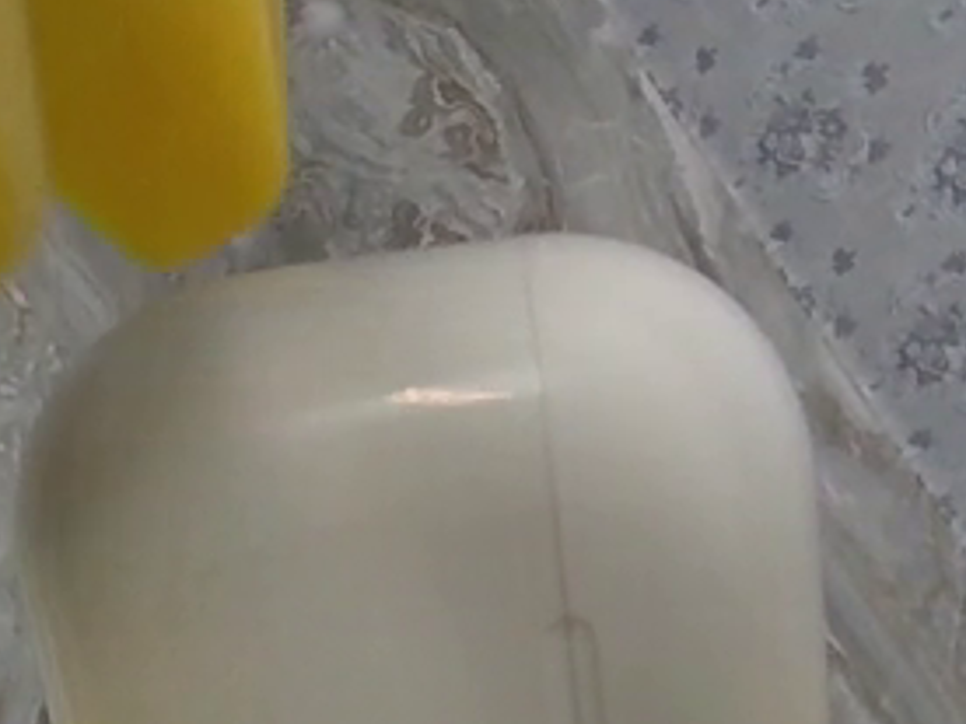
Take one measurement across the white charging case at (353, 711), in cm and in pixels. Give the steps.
Real span: about 4.0 cm
Endpoints: (52, 722), (825, 695)
Apparent span = sqrt((825 - 52)^2 + (722 - 695)^2) = 773 px
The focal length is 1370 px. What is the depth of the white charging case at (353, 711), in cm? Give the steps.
Depth = focal length * real span / apparent span = 1370 * 4.0 / 773 = 7.1 cm
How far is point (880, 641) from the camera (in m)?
0.544
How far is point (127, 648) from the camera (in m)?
0.067
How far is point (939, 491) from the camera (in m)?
0.625
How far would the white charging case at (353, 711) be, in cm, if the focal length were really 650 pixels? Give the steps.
Depth = focal length * real span / apparent span = 650 * 4.0 / 773 = 3.4 cm
